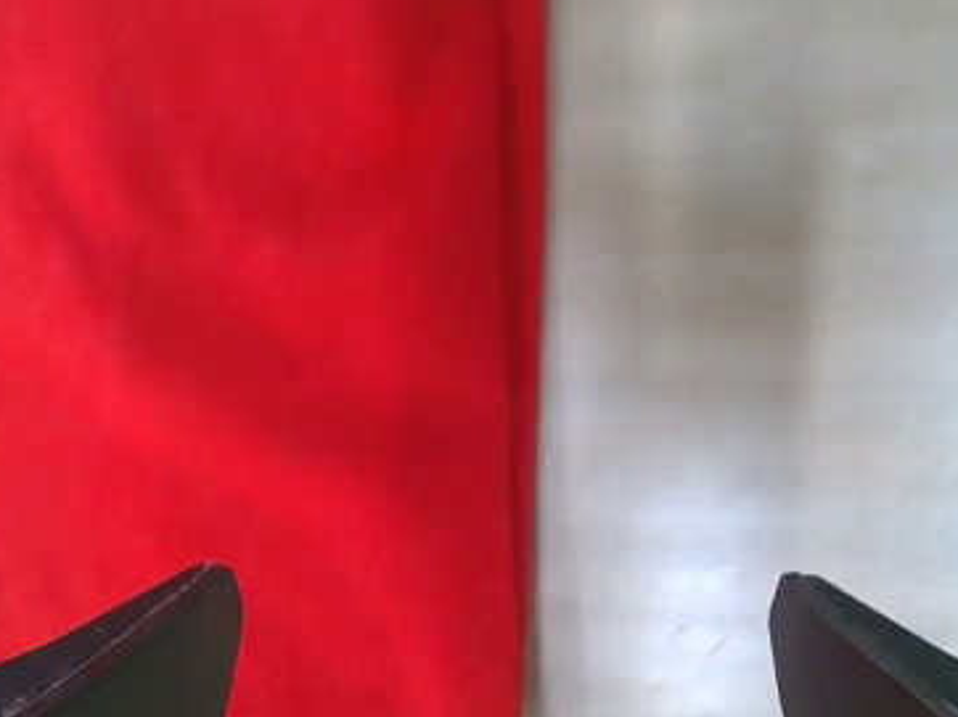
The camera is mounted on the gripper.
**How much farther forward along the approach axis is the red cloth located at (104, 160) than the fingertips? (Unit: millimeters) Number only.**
111

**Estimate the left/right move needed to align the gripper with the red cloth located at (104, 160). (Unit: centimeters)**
left by 8.7

